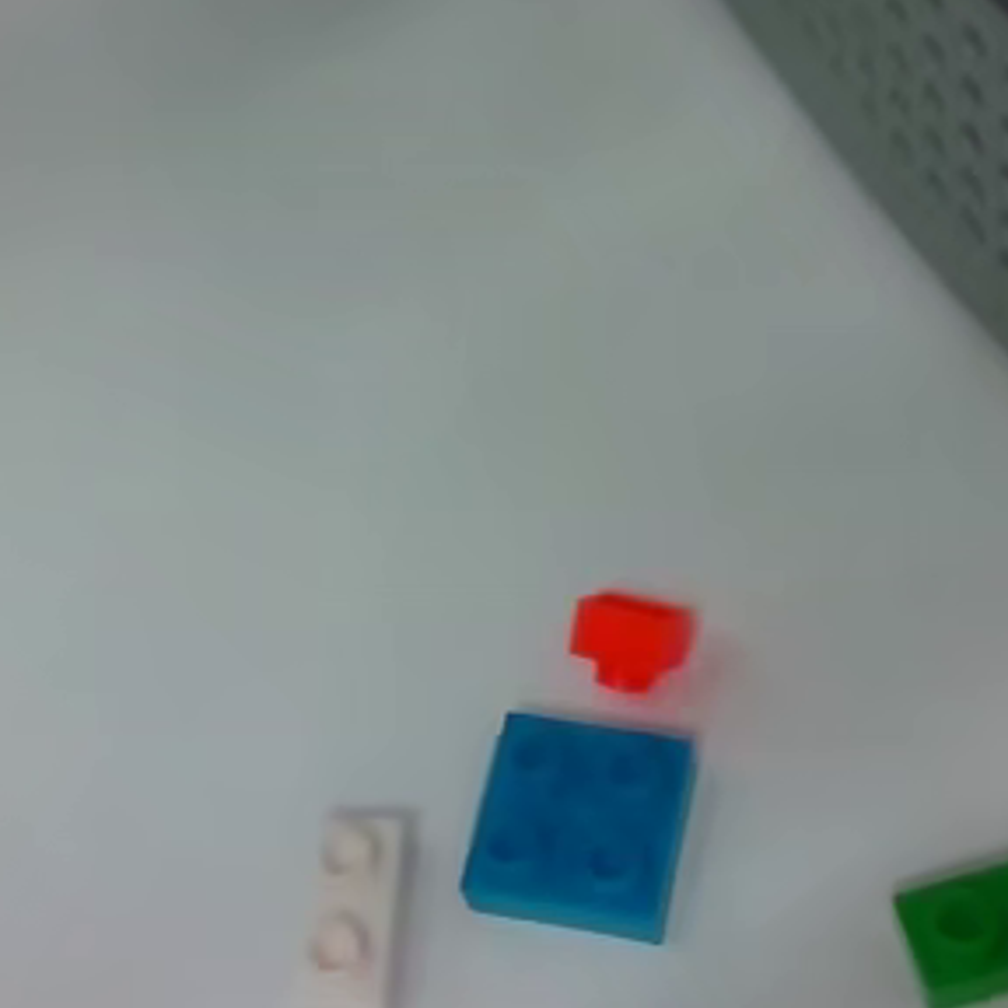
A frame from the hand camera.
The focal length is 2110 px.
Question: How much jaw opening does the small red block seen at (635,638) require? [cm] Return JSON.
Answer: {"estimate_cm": 1.9}

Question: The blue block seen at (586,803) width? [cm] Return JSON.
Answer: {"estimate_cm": 3.1}

